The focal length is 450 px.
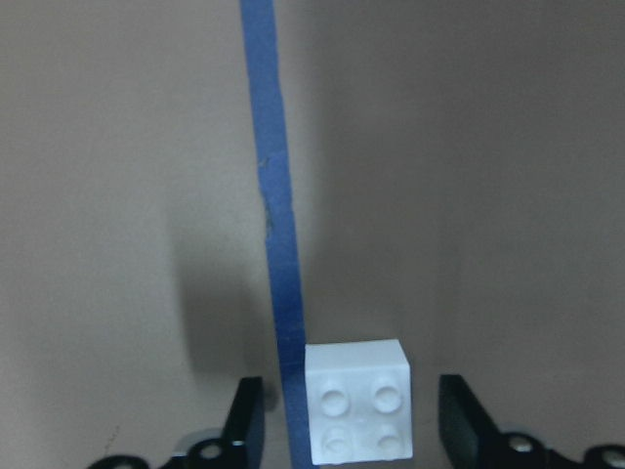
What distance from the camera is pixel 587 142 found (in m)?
0.145

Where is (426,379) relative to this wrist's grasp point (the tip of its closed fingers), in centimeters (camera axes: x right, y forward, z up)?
(2.7, 0.1, 0.7)

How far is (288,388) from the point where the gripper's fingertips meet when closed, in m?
0.022

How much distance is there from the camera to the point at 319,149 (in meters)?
0.145

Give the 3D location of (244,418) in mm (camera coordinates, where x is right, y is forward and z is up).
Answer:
(-20, 126, -51)

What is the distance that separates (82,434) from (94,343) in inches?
1.43

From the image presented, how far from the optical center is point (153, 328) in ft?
0.514

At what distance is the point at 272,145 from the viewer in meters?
0.145

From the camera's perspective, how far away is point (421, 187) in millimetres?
147

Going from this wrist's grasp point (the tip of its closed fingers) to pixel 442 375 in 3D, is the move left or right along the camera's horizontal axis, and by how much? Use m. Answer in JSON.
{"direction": "right", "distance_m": 0.030}

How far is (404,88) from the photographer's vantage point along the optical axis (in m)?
0.141

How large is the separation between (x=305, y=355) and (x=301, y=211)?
0.051 metres

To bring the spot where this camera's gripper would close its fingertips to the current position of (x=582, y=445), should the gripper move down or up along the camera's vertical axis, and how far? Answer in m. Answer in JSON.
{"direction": "down", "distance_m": 0.019}

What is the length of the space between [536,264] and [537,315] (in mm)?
18

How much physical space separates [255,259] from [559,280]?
0.103 m

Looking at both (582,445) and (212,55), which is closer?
(212,55)

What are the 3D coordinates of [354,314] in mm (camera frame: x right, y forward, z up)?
(13, 156, -27)

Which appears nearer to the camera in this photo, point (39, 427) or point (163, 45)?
point (163, 45)

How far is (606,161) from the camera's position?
146 mm

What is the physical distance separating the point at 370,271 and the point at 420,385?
0.152ft

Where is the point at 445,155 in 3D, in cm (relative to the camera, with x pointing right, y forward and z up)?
(4.2, 14.5, 2.6)

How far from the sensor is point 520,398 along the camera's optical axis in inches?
6.38

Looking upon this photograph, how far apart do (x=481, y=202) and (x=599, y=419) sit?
0.304 feet

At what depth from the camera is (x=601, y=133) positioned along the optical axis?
0.144m

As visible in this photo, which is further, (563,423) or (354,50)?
(563,423)
